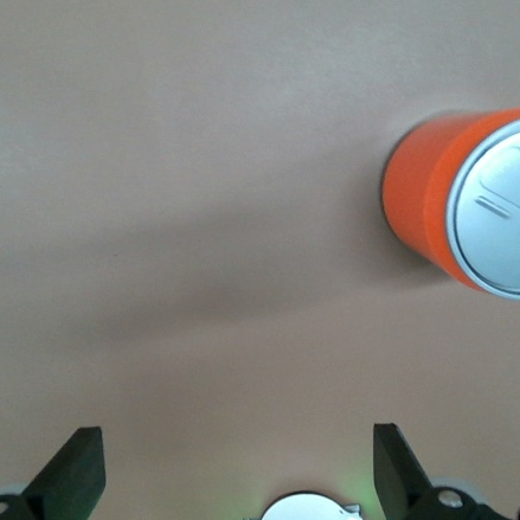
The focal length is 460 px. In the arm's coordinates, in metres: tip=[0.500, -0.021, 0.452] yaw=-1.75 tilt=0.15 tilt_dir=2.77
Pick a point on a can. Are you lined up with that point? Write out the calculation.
Can: at (518, 198)
Going straight down, the gripper lands at: (267, 220)
Offset right in the image: about 0.222 m
Offset up in the image: about 0.053 m
Image right, in the arm's axes = (cos(yaw), sin(yaw)) = (cos(-1.75), sin(-1.75)) = (-0.178, -0.984)
Image up, in the arm's axes = (-sin(yaw), cos(yaw)) = (0.984, -0.178)
Move = offset right * image right + offset up * image up = 0.222 * (-0.178, -0.984) + 0.053 * (0.984, -0.178) = (0.013, -0.228) m
Target = tip + move = (0.500, -0.021) + (0.013, -0.228) = (0.513, -0.249) m
Distance to move = sqrt(0.013^2 + (-0.228)^2) = 0.228 m
Lined up (within 0.02 m)? 0.228 >= 0.02, so no
